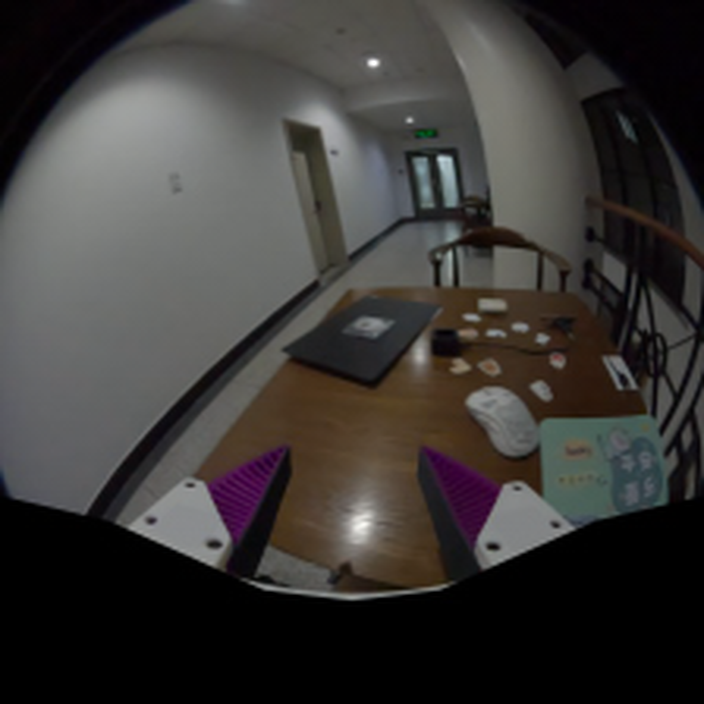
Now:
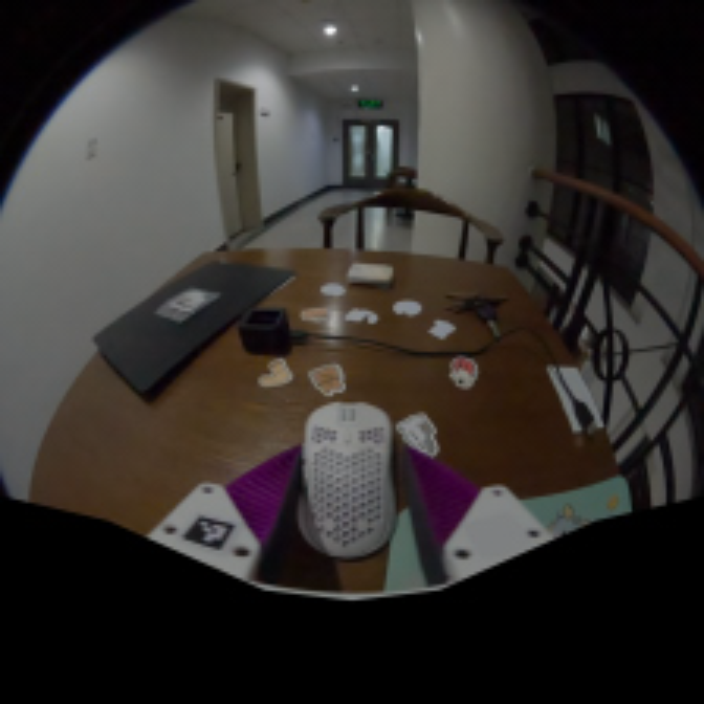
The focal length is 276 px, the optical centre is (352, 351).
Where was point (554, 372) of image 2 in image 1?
[606, 358]
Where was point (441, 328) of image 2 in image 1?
[542, 338]
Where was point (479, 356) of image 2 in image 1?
[565, 352]
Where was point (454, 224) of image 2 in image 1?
[530, 257]
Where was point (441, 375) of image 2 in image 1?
[547, 362]
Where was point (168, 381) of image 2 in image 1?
[384, 374]
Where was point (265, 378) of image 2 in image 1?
[454, 369]
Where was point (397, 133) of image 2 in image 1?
[457, 162]
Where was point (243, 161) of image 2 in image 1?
[322, 200]
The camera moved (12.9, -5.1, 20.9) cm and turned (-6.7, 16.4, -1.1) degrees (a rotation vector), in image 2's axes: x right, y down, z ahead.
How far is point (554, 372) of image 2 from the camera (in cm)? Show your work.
Match in image 1: (606, 358)
Lens distortion: too large to triangulate
Depth by eye: about 27.6 cm
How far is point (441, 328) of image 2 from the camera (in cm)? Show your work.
Match in image 1: (542, 338)
Lens distortion: too large to triangulate
Depth by eye: about 34.1 cm
